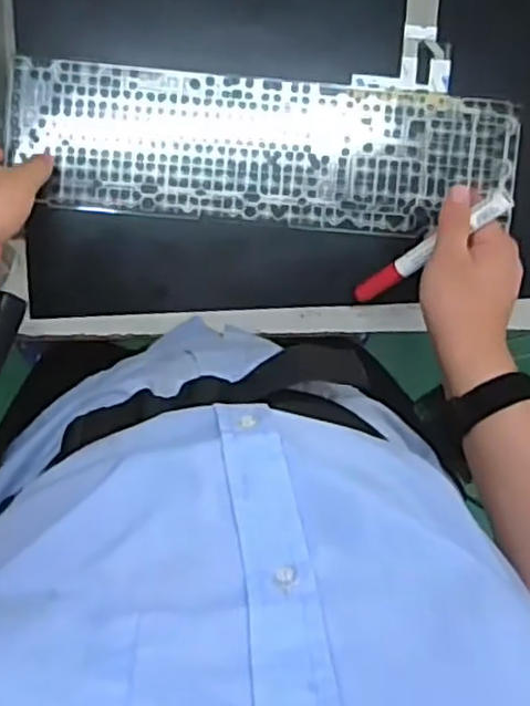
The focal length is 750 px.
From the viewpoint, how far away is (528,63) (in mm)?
640

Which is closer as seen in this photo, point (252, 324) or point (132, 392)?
point (132, 392)

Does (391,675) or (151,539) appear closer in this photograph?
(391,675)

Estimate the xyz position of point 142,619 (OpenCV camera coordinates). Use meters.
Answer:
(-0.048, 0.101, 0.299)

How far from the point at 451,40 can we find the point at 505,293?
236 millimetres

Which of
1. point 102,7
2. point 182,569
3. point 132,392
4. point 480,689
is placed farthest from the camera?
point 102,7

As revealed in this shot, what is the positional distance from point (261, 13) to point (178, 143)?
0.419ft

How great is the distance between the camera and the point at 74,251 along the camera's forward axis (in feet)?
2.017

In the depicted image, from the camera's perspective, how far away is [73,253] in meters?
0.615

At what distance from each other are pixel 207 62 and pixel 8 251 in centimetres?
22.9

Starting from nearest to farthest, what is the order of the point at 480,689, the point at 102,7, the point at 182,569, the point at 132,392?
the point at 480,689, the point at 182,569, the point at 132,392, the point at 102,7

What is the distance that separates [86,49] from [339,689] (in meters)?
0.513

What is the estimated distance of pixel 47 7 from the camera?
0.576 m

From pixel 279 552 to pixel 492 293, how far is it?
0.298 meters

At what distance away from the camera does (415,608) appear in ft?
0.984

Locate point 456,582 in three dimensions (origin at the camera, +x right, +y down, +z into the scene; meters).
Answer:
(0.074, 0.087, 0.307)

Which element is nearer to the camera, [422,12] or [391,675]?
[391,675]

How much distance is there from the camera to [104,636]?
0.938ft

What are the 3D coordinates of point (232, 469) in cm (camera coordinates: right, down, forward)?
(-1.5, 5.2, 35.2)

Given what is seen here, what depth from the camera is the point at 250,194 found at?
2.041 ft

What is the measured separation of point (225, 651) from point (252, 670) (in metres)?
0.013

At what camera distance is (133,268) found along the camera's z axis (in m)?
0.620

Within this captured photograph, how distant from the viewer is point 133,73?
1.951ft
